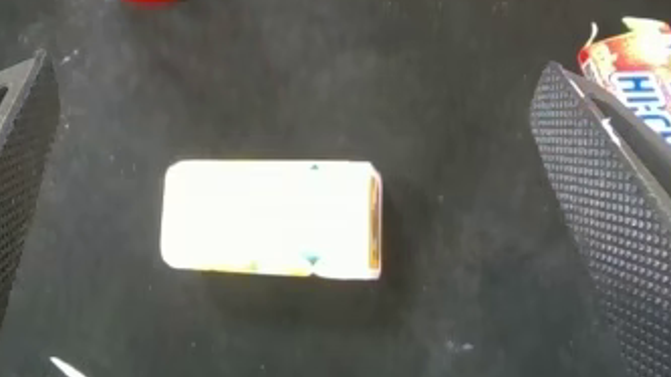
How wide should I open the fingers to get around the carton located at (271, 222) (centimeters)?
~4.1 cm.

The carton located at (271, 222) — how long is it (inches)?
~3.3 in.

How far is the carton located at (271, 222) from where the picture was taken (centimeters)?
~23.7 cm.

